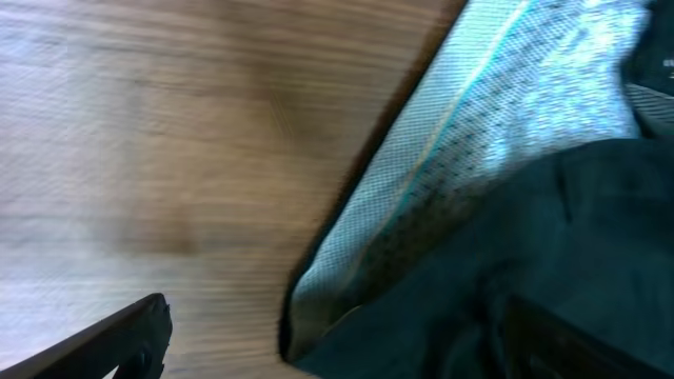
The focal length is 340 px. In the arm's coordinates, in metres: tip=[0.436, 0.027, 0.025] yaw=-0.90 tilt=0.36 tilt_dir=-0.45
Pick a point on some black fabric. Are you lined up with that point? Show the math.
Black fabric: pixel (562, 243)
Going straight down, the gripper lands at: (303, 248)
Error right in the image ≈ 0.124 m
Error up in the image ≈ -0.011 m
Image right, in the arm's axes = (cos(yaw), sin(yaw)) = (cos(-0.90), sin(-0.90)) = (0.622, -0.783)
Image up, in the arm's axes = (-sin(yaw), cos(yaw)) = (0.783, 0.622)
Move = error right × image right + error up × image up = 0.124 × (0.622, -0.783) + (-0.011) × (0.783, 0.622) = (0.069, -0.104) m
Goal = tip + move = (0.436, 0.027) + (0.069, -0.104) = (0.505, -0.077) m
Distance to move = √(0.069² + (-0.104)²) = 0.125 m
Lined up (within 0.02 m)? 0.125 ≥ 0.02, so no
